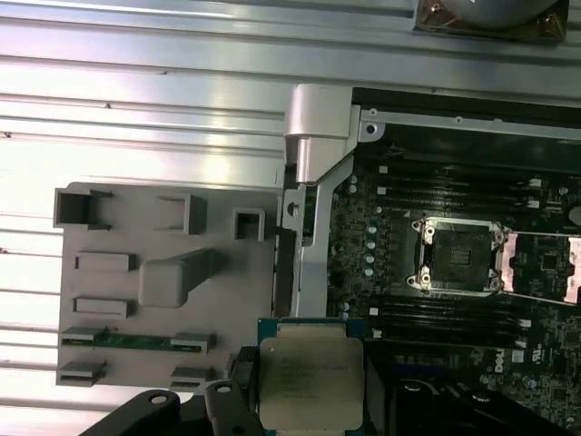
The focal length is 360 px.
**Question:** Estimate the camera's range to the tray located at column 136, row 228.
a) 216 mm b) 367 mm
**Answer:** b)

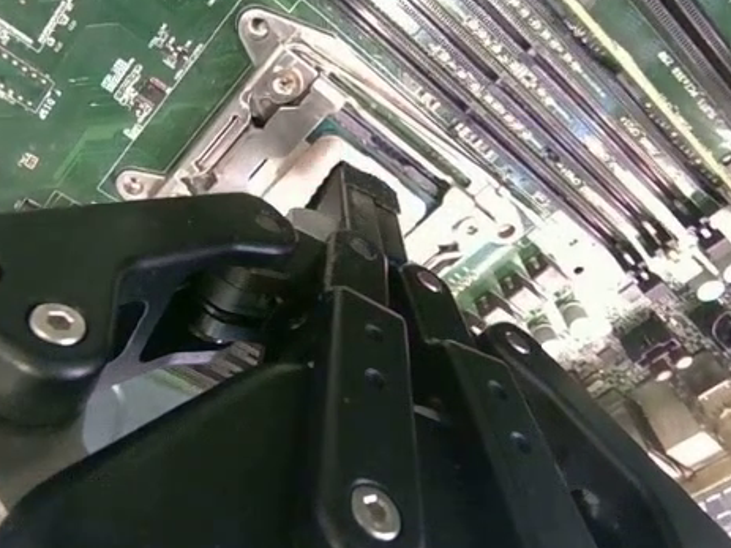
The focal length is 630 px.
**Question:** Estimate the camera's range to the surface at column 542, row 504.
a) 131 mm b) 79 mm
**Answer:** b)

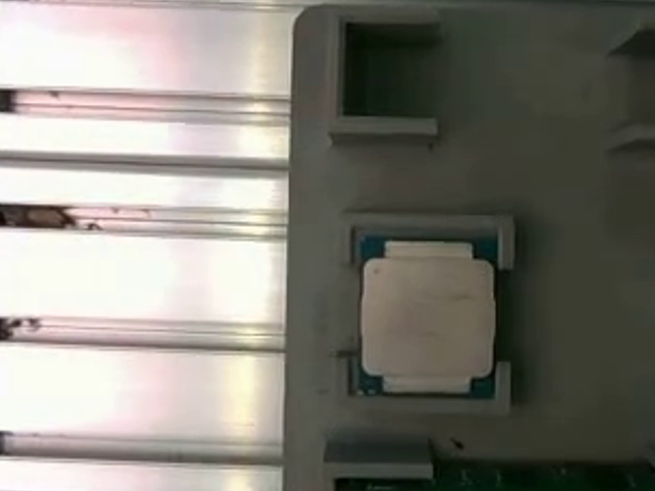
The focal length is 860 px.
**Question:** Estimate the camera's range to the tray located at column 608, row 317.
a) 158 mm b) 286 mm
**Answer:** b)

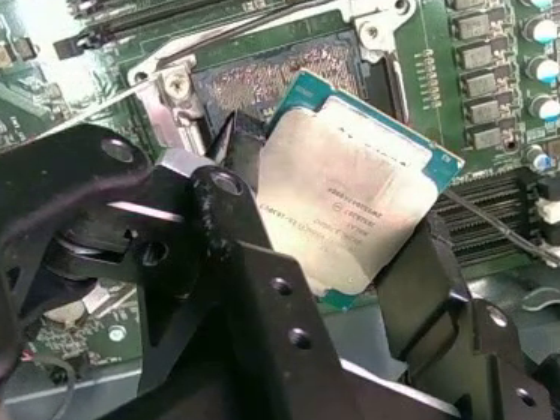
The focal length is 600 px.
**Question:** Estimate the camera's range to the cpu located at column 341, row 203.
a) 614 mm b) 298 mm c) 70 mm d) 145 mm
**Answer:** d)

